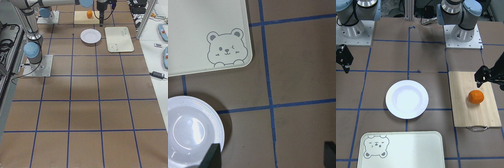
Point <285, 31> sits 18.6 inches from the camera.
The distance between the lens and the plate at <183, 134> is 19.9 inches.
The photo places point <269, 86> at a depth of 19.2 inches.
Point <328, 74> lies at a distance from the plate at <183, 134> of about 17.9 inches.
